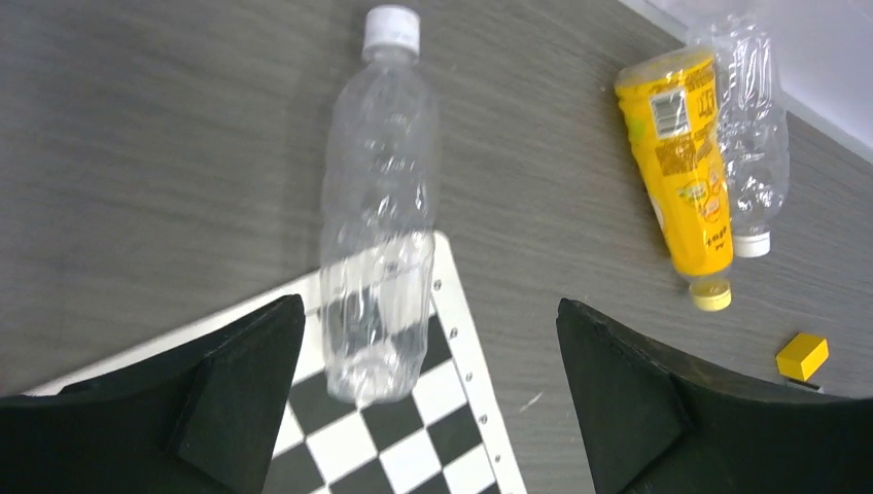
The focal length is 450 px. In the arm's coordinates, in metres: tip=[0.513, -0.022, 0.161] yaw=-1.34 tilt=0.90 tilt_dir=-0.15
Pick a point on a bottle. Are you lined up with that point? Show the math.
Bottle: at (380, 190)
Spot straight below the gripper: (353, 274)
Gap right in the picture ≈ 0.012 m
Gap up in the picture ≈ 0.043 m
Picture right, in the arm's axes = (cos(yaw), sin(yaw)) = (cos(-1.34), sin(-1.34)) = (0.229, -0.973)
Picture up, in the arm's axes = (-sin(yaw), cos(yaw)) = (0.973, 0.229)
Move = gap right × picture right + gap up × picture up = 0.012 × (0.229, -0.973) + 0.043 × (0.973, 0.229) = (0.045, -0.002) m
Target = tip + move = (0.513, -0.022) + (0.045, -0.002) = (0.558, -0.024) m
Distance to move = √(0.045² + (-0.002)²) = 0.045 m
Lined up (within 0.02 m)? 0.045 ≥ 0.02, so no
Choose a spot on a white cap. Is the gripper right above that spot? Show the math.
White cap: at (380, 33)
Spot straight below the gripper: (353, 274)
Gap right in the picture ≈ 0.016 m
Gap up in the picture ≈ 0.128 m
Picture right, in the arm's axes = (cos(yaw), sin(yaw)) = (cos(-1.34), sin(-1.34)) = (0.229, -0.973)
Picture up, in the arm's axes = (-sin(yaw), cos(yaw)) = (0.973, 0.229)
Move = gap right × picture right + gap up × picture up = 0.016 × (0.229, -0.973) + 0.128 × (0.973, 0.229) = (0.128, 0.014) m
Target = tip + move = (0.513, -0.022) + (0.128, 0.014) = (0.641, -0.008) m
Distance to move = √(0.128² + 0.014²) = 0.129 m
Lined up (within 0.02 m)? 0.129 ≥ 0.02, so no
